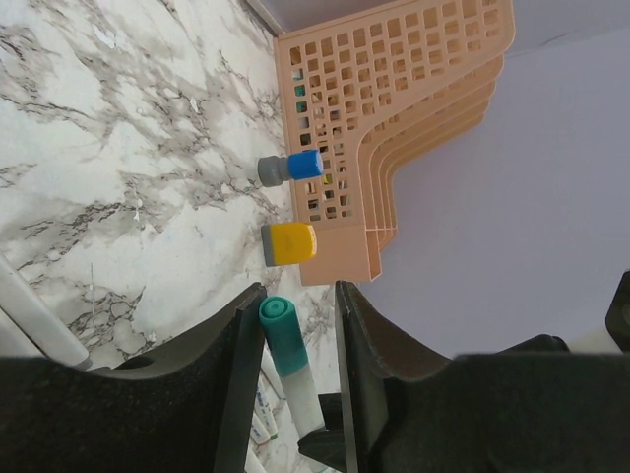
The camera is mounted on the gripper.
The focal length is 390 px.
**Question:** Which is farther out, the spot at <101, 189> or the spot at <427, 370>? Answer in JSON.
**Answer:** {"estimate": "spot at <101, 189>"}

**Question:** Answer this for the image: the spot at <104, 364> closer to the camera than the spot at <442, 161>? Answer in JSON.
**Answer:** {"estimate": true}

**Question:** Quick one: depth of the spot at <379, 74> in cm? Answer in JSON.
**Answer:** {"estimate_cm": 45.3}

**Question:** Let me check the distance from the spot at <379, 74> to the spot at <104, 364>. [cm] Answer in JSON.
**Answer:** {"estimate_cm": 40.7}

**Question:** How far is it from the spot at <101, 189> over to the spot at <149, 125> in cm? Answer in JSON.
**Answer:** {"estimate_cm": 6.4}

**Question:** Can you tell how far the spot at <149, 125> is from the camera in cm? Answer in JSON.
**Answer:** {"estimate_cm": 25.6}

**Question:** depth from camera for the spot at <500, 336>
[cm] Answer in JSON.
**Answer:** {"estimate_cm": 74.1}

